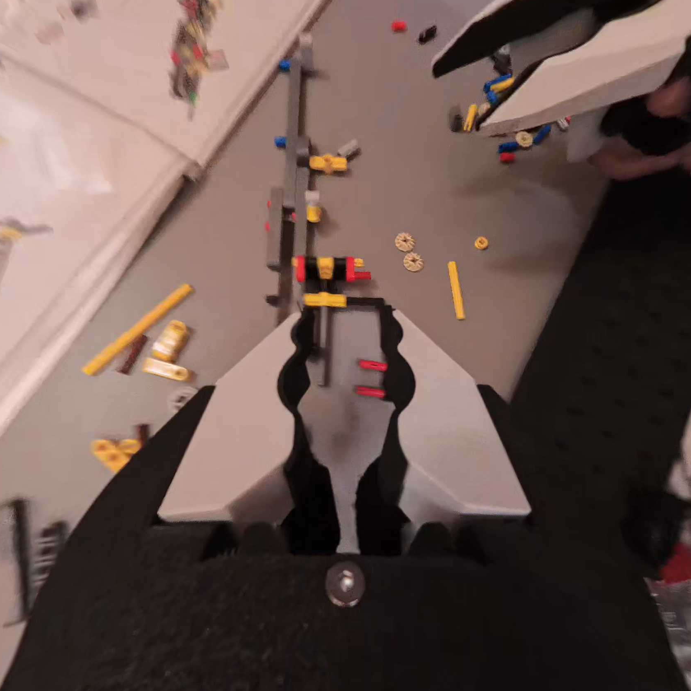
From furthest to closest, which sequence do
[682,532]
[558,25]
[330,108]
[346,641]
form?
[330,108] → [682,532] → [558,25] → [346,641]

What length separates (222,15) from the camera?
0.803ft

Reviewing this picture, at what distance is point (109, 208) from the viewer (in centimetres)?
19.8

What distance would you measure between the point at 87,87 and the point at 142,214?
0.10m

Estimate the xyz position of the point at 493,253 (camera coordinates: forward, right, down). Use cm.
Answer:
(22.9, 10.2, -6.3)

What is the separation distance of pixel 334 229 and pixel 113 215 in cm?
13.0

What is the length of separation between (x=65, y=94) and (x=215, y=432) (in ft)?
0.81

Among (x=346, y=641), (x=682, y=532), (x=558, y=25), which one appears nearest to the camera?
(x=346, y=641)

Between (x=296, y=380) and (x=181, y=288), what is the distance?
0.13m

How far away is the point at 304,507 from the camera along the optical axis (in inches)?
7.10

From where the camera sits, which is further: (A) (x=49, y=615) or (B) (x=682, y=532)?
(B) (x=682, y=532)

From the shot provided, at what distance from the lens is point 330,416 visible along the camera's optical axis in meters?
0.19

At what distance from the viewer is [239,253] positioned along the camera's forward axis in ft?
0.69

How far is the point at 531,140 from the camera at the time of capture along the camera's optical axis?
249 mm

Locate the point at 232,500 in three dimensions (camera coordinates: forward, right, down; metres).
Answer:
(0.064, -0.022, 0.030)

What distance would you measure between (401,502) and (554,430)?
15.5 cm

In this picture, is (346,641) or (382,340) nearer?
(346,641)

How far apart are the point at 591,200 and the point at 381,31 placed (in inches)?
8.11

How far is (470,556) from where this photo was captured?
0.204ft

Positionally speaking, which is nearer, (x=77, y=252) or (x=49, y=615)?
(x=49, y=615)

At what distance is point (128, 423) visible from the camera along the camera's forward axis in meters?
0.18

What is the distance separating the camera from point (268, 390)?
9.3cm

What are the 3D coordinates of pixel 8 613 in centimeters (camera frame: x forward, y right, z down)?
(15.7, -15.9, 12.7)
